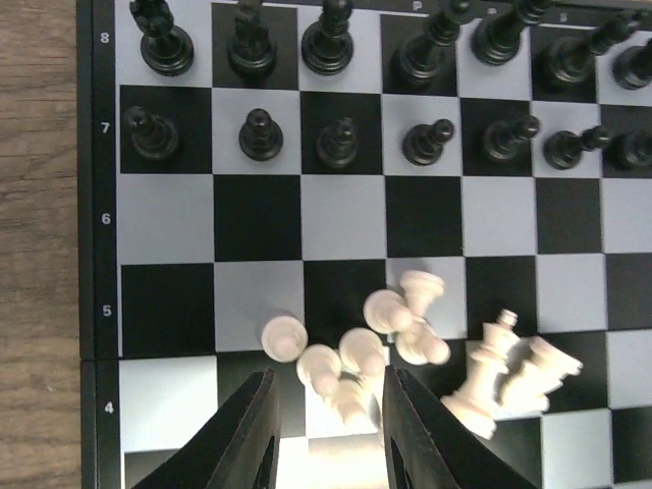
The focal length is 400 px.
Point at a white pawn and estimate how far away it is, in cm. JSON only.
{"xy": [283, 338], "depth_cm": 13.9}
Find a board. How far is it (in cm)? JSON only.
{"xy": [207, 243], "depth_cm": 14.2}
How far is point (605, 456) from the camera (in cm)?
16.3
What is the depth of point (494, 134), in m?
0.151
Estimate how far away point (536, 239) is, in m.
0.161
